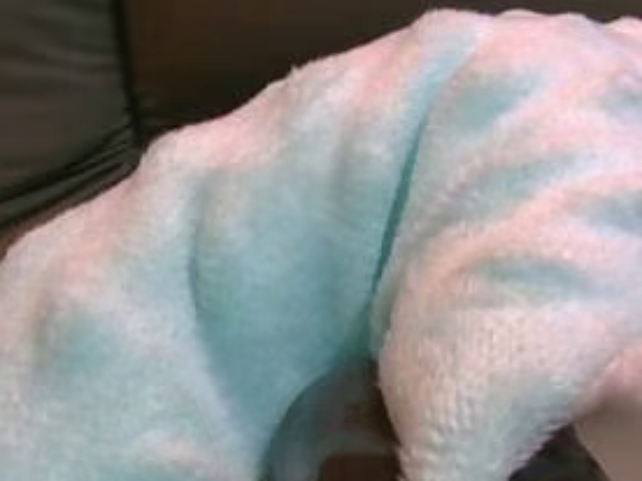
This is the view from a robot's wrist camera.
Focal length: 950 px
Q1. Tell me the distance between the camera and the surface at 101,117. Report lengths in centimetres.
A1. 91.4 centimetres

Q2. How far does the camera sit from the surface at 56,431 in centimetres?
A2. 9.0 centimetres

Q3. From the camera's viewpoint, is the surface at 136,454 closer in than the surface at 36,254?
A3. yes

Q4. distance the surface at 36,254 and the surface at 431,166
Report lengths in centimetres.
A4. 4.8 centimetres

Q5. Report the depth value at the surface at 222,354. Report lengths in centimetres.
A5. 10.1 centimetres

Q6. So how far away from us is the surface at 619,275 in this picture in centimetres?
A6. 8.5 centimetres

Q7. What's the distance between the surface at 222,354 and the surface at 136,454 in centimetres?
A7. 1.6 centimetres

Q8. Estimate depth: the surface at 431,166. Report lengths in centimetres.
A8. 10.5 centimetres

